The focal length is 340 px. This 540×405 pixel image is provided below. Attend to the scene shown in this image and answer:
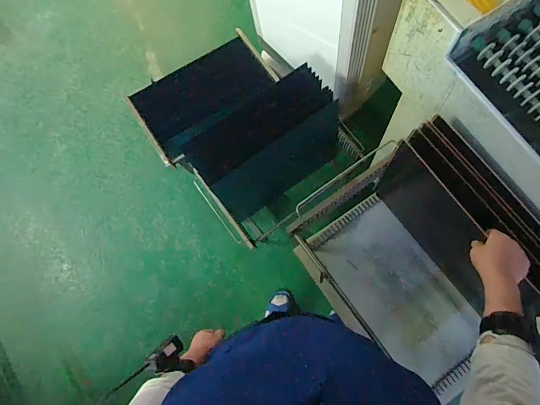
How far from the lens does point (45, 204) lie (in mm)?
1744

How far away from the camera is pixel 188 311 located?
155.1 cm

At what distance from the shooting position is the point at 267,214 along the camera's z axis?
1606 mm

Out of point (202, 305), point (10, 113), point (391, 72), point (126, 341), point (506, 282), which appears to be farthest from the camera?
point (10, 113)

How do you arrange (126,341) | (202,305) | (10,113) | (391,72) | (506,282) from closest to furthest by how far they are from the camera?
(506,282)
(391,72)
(126,341)
(202,305)
(10,113)

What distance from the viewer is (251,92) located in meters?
1.492

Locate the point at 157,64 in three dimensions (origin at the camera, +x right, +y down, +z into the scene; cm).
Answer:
(-59.1, -74.4, 191.8)

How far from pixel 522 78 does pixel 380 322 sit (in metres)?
0.732

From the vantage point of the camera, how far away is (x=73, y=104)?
1.925m

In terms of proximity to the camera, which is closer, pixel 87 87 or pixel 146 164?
pixel 146 164

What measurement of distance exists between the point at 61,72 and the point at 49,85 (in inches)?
3.76

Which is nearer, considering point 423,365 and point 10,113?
point 423,365

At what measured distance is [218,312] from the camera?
1560 mm

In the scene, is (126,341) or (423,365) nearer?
(423,365)

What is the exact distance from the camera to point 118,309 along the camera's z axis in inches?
62.32

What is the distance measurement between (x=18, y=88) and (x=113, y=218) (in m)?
0.929

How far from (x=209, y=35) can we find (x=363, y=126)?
95.9 cm

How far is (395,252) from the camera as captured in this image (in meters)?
1.008

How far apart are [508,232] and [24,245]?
1897 mm

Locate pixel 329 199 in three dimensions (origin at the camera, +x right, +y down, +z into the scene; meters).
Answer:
(0.152, -0.006, 0.835)

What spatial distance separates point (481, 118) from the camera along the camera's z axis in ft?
1.998

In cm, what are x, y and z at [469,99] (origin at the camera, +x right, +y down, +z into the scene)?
(38.9, -20.1, 60.7)

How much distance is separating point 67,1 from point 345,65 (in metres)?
1.815
